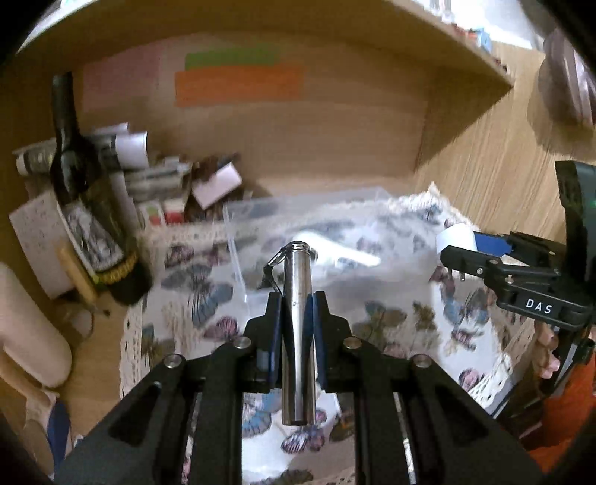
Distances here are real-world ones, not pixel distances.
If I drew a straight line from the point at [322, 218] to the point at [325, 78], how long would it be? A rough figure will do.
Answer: 256 millimeters.
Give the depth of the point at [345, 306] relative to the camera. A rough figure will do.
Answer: 261 millimeters.
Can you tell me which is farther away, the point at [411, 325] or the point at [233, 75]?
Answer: The point at [233, 75].
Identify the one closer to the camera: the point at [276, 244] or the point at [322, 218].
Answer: The point at [276, 244].
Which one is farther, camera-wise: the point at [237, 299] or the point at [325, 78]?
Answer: The point at [325, 78].
